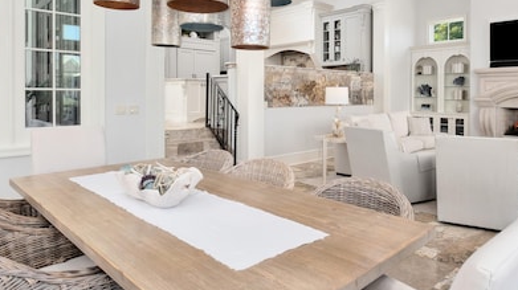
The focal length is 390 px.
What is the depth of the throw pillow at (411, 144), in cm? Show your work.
Edges: (399, 144), (426, 142)
Physical span ≈ 35.8 cm
Span in the image = √((426 - 399)² + (144 - 142)²) = 27 px
Depth = focal length × physical span / span in the image = 390 × 35.8 / 27 = 517.1 cm
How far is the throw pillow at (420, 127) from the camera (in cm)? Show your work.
Edges: (408, 126), (432, 126)
Physical span ≈ 34.4 cm
Span in the image = 432 - 408 = 24 px
Depth = focal length × physical span / span in the image = 390 × 34.4 / 24 = 559.0 cm
